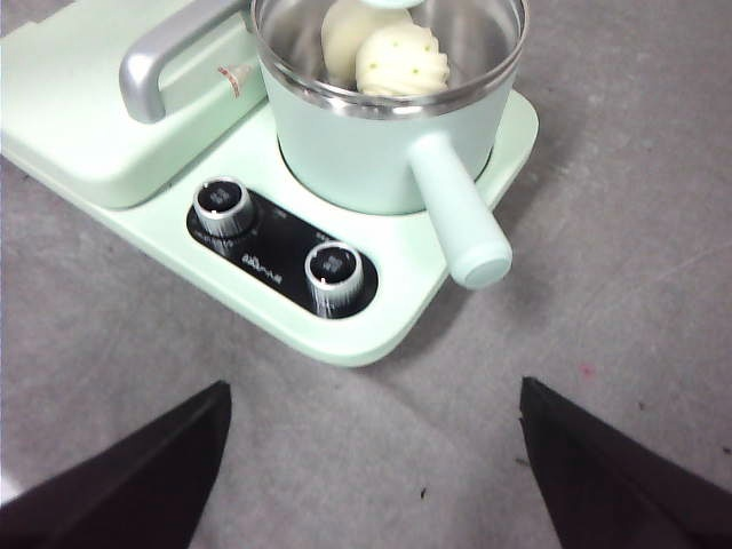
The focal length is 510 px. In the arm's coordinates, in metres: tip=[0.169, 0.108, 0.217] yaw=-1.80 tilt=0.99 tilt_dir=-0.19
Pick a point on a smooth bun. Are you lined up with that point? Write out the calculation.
Smooth bun: pixel (339, 36)
Spot straight below the gripper: (389, 535)
Error right in the picture ~ -0.030 m
Error up in the picture ~ 0.265 m
Picture right, in the arm's axes = (cos(yaw), sin(yaw)) = (cos(-1.80), sin(-1.80)) = (-0.227, -0.974)
Picture up, in the arm's axes = (-sin(yaw), cos(yaw)) = (0.974, -0.227)
Move = error right * picture right + error up * picture up = -0.030 * (-0.227, -0.974) + 0.265 * (0.974, -0.227) = (0.265, -0.031) m
New position = tip + move = (0.169, 0.108) + (0.265, -0.031) = (0.434, 0.077) m
Distance to move = sqrt(0.265**2 + (-0.031)**2) = 0.267 m
Lined up (within 0.02 m)? 0.267 >= 0.02, so no
